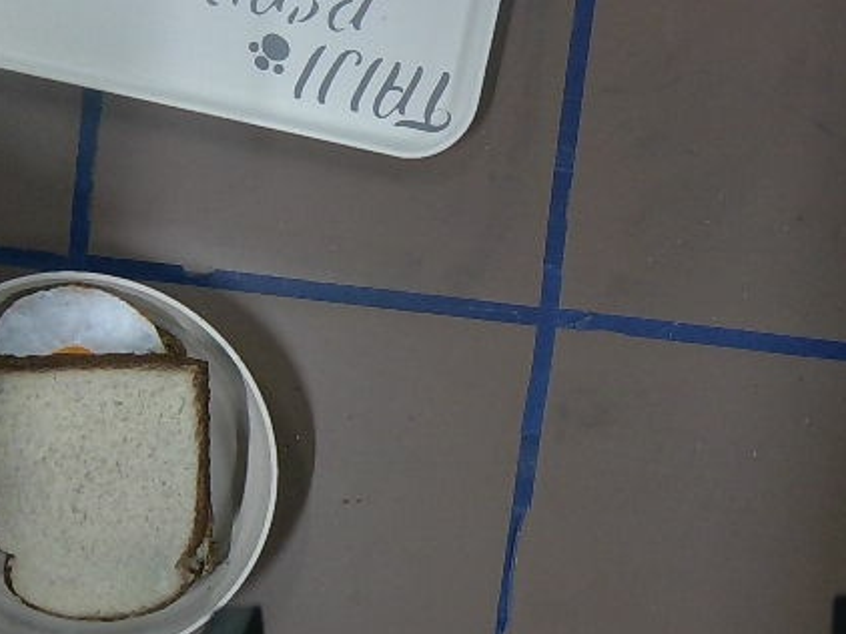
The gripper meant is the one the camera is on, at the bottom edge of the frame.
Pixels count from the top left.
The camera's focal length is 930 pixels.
the egg left/right of gripper = left
the bread horizontal offset from tool tip (cm; use signs: + is left) = +20
approach-axis distance from the jaw tips to the egg (cm) = 31
forward fingertip travel left to the bread (cm) = 29
